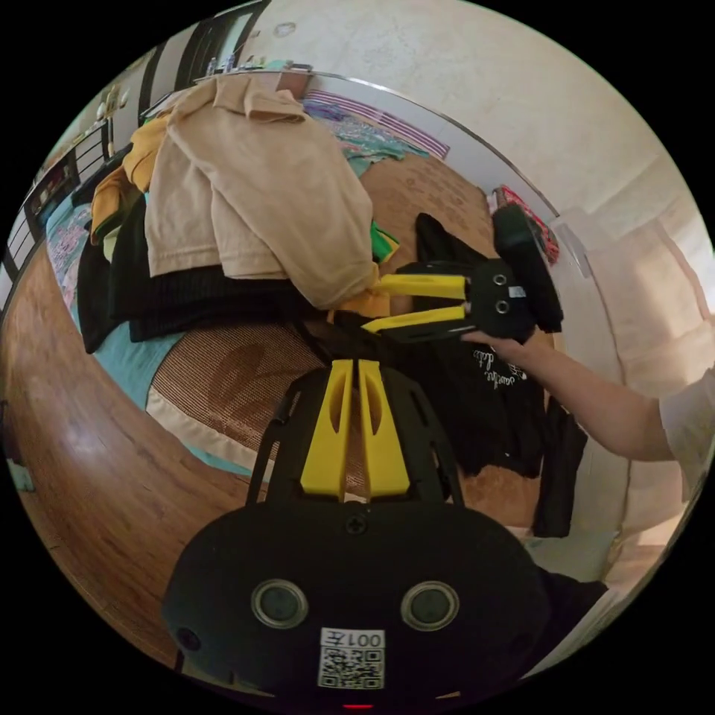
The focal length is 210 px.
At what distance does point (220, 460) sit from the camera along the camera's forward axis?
260 millimetres

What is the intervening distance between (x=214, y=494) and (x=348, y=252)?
1111mm

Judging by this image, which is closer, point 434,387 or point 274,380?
point 274,380

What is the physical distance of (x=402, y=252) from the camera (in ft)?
1.854

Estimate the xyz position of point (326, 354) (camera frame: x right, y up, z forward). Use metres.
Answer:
(-0.062, 0.018, 0.354)

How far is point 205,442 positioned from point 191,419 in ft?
0.132

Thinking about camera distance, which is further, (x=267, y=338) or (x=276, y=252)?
(x=267, y=338)

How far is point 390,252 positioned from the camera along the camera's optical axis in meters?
0.509

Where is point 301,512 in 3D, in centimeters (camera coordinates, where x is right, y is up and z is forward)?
(-1.8, -4.2, 5.0)

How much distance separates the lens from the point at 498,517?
370 mm

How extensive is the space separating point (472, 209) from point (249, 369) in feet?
4.922

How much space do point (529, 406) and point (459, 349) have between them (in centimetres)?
33.9

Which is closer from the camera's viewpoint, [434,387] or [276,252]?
[276,252]

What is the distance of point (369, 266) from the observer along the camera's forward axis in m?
0.345

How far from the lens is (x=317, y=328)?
1.222ft

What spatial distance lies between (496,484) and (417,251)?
694mm

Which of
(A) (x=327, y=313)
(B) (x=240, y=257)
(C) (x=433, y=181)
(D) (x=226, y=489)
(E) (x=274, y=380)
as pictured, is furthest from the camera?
(C) (x=433, y=181)

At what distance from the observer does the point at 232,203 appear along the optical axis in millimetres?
171

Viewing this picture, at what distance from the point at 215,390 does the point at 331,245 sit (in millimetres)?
262

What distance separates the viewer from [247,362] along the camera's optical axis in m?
0.286

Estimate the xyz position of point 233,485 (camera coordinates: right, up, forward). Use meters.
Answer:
(-0.601, -0.561, 0.770)

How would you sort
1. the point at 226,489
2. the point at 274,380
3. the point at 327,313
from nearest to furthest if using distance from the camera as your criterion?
the point at 274,380 < the point at 327,313 < the point at 226,489

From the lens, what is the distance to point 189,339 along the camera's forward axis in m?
0.258
